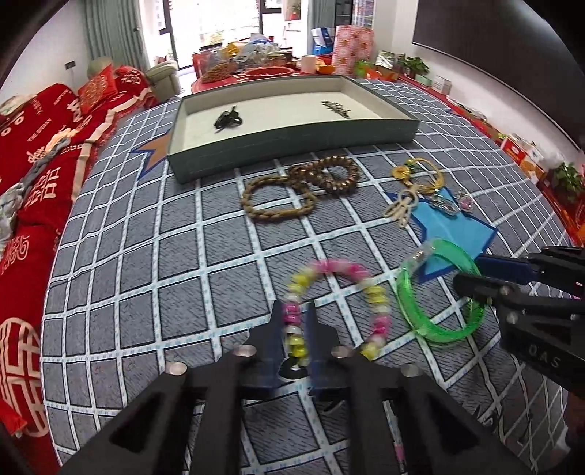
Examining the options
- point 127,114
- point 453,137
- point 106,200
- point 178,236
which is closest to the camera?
point 178,236

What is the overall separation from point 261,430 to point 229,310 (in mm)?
74

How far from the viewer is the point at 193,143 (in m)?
0.233

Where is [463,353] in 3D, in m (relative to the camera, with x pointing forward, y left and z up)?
(0.108, -0.113, -0.069)

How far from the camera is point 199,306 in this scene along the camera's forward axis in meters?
0.129

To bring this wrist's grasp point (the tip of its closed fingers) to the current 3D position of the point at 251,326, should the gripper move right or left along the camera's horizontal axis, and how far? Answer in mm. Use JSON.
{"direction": "left", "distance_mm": 25}

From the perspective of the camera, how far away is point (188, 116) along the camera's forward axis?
290mm

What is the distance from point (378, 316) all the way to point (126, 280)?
182 mm

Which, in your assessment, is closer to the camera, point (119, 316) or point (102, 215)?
point (119, 316)

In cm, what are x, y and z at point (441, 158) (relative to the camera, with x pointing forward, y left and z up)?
(23.1, -18.9, 12.0)

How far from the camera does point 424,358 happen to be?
0.110m

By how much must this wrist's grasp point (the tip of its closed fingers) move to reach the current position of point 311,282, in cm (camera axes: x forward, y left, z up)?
(0.9, -1.0, 1.5)

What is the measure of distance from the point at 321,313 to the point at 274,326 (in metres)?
0.042

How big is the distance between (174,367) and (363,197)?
0.177m

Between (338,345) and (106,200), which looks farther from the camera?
(106,200)

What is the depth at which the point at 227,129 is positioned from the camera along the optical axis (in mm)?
245

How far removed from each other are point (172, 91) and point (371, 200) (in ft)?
8.429

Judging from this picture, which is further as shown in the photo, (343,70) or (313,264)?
(343,70)

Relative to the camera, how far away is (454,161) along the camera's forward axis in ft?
0.756

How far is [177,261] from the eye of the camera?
14.7cm

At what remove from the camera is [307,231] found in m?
0.161

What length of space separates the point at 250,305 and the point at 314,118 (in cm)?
24.8

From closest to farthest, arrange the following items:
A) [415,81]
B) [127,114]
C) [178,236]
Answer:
[178,236], [127,114], [415,81]

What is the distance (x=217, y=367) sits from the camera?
0.067 metres

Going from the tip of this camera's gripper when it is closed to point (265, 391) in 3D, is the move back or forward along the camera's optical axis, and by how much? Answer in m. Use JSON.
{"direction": "back", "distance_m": 0.065}

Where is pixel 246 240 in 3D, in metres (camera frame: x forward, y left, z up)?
(0.157, 0.034, 0.007)

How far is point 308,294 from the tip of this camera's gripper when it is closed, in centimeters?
1.2
